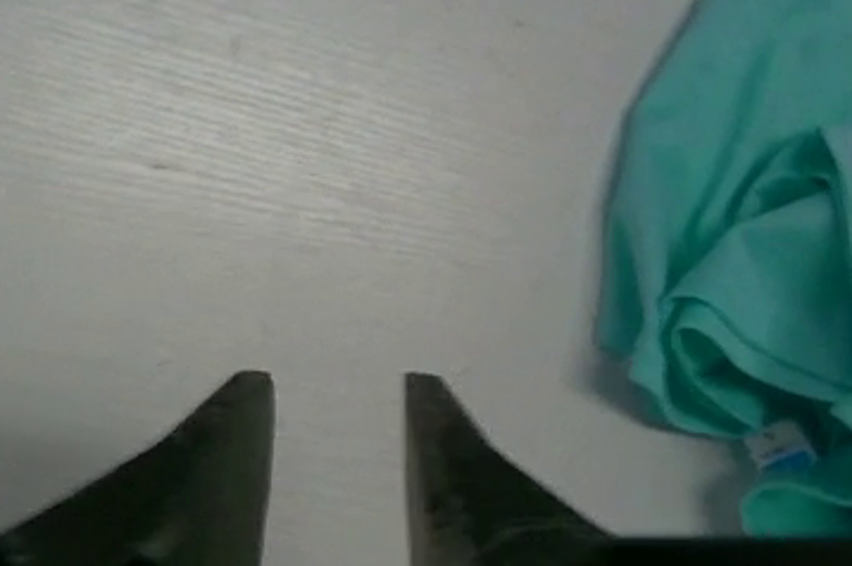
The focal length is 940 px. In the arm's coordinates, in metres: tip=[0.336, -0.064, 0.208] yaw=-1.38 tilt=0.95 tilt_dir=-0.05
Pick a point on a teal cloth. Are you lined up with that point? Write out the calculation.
Teal cloth: pixel (843, 262)
Where the gripper would land, going straight down: (186, 348)
Offset right in the image ≈ 0.221 m
Offset up in the image ≈ 0.030 m
Image right, in the arm's axes = (cos(yaw), sin(yaw)) = (cos(-1.38), sin(-1.38)) = (0.190, -0.982)
Image up, in the arm's axes = (-sin(yaw), cos(yaw)) = (0.982, 0.190)
Move = offset right × image right + offset up × image up = 0.221 × (0.190, -0.982) + 0.030 × (0.982, 0.190) = (0.071, -0.211) m
Target = tip + move = (0.336, -0.064) + (0.071, -0.211) = (0.407, -0.275) m
Distance to move = √(0.071² + (-0.211)²) = 0.223 m
Lined up (within 0.02 m)? 0.223 ≥ 0.02, so no
